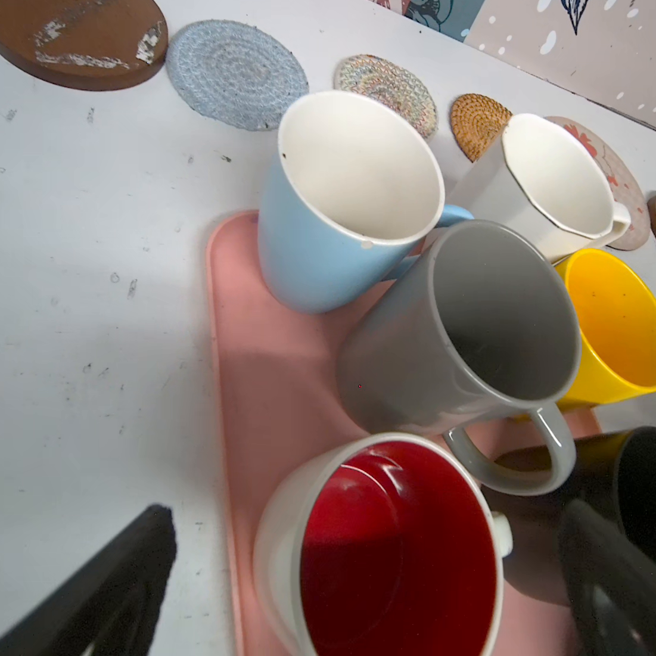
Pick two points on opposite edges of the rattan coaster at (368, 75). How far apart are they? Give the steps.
Physical span ≈ 10.3 cm
Edges: (341, 62), (437, 116)
Span in pixels = √((437 - 341)² + (116 - 62)²) = 110 px
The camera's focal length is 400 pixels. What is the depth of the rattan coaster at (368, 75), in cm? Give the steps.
Distance from the camera = focal length × physical span / span in pixels = 400 × 10.3 / 110 = 37.5 cm
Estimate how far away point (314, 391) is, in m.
0.239
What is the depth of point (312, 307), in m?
0.238
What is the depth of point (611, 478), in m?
0.184
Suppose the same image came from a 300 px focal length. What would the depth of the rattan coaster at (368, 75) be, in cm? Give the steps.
Distance from the camera = focal length × physical span / span in pixels = 300 × 10.3 / 110 = 28.1 cm
